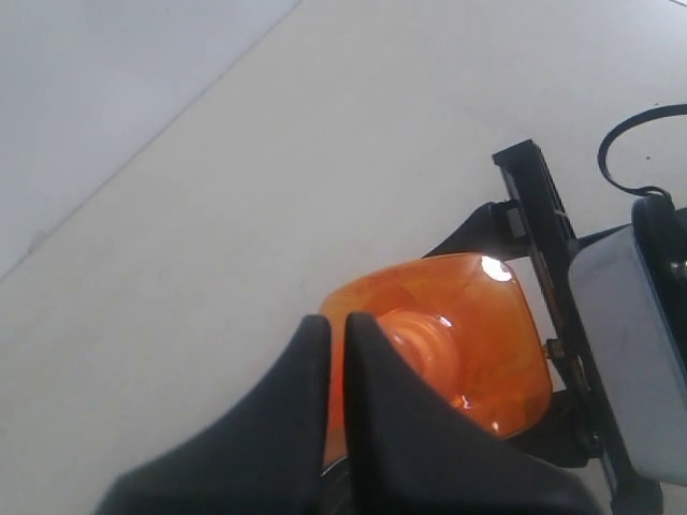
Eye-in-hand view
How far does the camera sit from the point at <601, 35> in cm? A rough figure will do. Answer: Along the camera's viewing axis, the point at <601, 35> is 51 centimetres out.
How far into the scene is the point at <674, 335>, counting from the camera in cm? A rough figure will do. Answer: The distance between the lens and the point at <674, 335> is 13 centimetres.
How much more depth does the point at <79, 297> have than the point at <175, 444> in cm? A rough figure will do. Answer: The front-to-back separation from the point at <175, 444> back to the point at <79, 297> is 6 centimetres.
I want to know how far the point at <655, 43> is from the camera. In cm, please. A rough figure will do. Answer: The distance from the camera to the point at <655, 43> is 50 centimetres.
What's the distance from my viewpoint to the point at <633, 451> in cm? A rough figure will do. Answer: The range from the camera to the point at <633, 451> is 15 centimetres.
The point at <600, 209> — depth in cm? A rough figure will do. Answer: From where the picture was taken, the point at <600, 209> is about 43 centimetres away.
